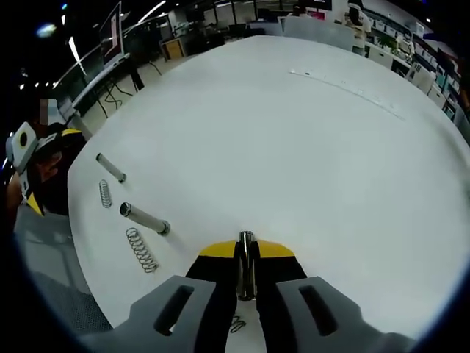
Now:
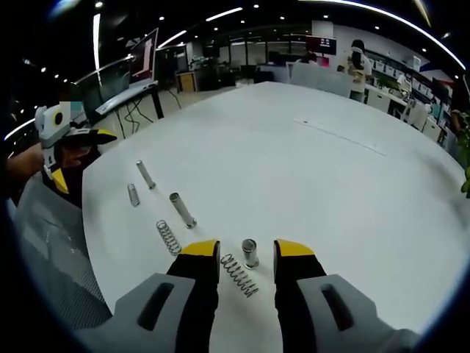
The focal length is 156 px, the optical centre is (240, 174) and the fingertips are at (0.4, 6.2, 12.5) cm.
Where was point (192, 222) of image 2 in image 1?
[163, 228]
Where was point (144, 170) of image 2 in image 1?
[108, 163]
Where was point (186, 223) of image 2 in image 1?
[157, 231]
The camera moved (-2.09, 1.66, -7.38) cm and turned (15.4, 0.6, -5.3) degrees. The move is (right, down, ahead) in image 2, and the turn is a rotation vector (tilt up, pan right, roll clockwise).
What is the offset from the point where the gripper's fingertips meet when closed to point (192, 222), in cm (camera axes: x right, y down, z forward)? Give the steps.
In image 1: (163, 228)
Lens distortion: too large to triangulate
Depth by eye ≈ 18.7 cm
Right of the camera ≈ -6.3 cm
Down from the camera ≈ 6.2 cm
Offset = (right, down, depth) - fingertips = (-6.3, 6.2, 18.7) - (0.4, 6.2, 12.5) = (-6.7, 0.0, 6.2) cm
Between the fingers? no
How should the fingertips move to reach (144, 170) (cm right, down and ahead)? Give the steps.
In image 1: (108, 163)
Lens distortion: too large to triangulate
Depth by eye ≈ 22.4 cm
Right of the camera ≈ -16.1 cm
Down from the camera ≈ -0.6 cm
Offset = (right, down, depth) - fingertips = (-16.1, -0.6, 22.4) - (0.4, 6.2, 12.5) = (-16.5, -6.8, 9.9) cm
Between the fingers? no
